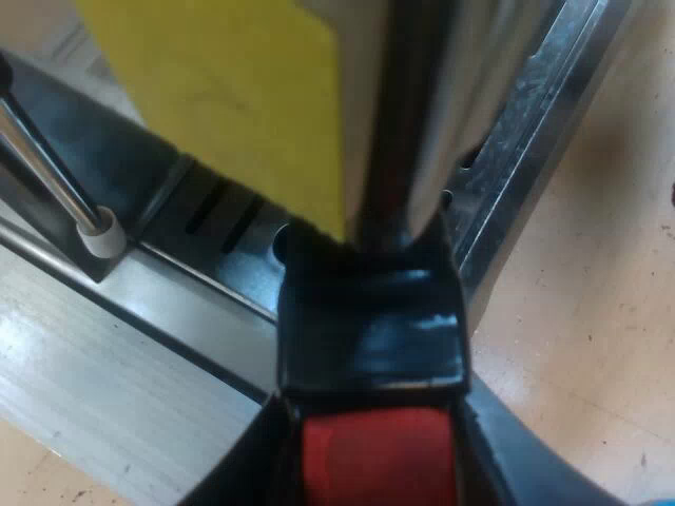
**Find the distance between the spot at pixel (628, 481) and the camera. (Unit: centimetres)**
27.6 centimeters

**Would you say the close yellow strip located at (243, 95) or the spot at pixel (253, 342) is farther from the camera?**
the spot at pixel (253, 342)

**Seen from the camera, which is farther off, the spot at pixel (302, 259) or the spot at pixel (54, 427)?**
the spot at pixel (54, 427)

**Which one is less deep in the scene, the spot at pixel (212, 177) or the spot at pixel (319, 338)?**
the spot at pixel (319, 338)

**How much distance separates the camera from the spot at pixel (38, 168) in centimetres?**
17.3 centimeters

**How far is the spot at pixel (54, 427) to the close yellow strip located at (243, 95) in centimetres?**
20.9 centimeters

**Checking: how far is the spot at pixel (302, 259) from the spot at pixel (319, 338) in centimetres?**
1.2 centimeters

